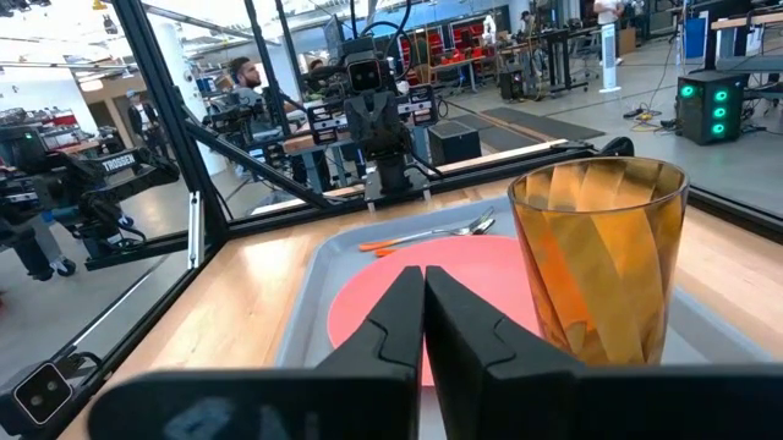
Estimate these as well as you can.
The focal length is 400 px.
L/R of the tray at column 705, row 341 w.r.t. gripper:
right
the tray forward offset from fingertips along the gripper's pointing direction (centimetres):
14.1
